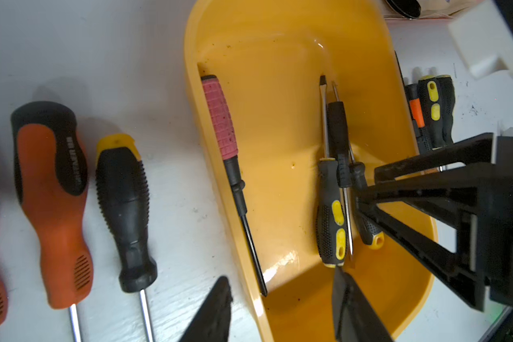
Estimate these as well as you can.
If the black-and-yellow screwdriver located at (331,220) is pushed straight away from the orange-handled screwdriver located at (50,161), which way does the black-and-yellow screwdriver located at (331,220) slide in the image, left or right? Right
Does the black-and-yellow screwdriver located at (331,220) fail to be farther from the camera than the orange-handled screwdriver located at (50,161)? No
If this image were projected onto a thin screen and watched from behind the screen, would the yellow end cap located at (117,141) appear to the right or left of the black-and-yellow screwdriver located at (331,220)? Right
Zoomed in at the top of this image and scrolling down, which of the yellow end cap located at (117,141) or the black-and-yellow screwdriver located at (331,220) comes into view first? The yellow end cap
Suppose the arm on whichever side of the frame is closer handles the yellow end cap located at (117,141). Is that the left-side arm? Yes
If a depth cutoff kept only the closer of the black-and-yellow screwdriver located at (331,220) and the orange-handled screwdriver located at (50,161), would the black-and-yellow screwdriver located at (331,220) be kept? No
